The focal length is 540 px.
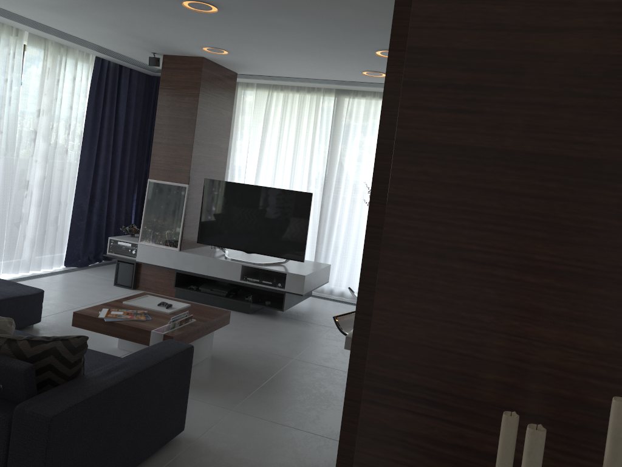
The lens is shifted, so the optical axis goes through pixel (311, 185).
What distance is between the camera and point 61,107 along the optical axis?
6.04 meters

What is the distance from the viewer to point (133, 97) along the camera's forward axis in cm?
715

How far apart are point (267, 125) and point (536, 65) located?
6401 millimetres

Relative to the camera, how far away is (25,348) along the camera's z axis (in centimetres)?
218

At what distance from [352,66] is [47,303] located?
3.61m

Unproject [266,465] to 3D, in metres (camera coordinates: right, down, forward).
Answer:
(-0.22, 1.41, 2.70)

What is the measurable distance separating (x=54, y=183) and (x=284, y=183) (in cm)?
271

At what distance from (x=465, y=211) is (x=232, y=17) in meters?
3.61

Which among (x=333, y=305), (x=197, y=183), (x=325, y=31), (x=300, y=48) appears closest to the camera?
(x=325, y=31)

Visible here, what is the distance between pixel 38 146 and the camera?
5815 mm

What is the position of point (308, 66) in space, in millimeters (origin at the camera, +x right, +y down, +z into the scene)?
(-28, -1205, 5438)

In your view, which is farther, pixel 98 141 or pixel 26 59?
pixel 98 141

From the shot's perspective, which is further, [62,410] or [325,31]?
[325,31]

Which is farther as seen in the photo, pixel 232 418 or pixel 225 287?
pixel 225 287

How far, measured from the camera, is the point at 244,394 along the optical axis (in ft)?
11.5

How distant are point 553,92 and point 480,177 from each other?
13cm

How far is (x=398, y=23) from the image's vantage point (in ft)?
7.94

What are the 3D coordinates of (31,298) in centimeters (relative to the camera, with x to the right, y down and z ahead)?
(-216, 88, 416)

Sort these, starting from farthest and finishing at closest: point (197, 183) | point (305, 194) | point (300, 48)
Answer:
point (197, 183)
point (305, 194)
point (300, 48)

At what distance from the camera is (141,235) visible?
5766mm

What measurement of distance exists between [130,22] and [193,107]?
1.30m

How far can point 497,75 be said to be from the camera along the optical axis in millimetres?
678

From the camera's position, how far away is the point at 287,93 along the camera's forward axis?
271 inches
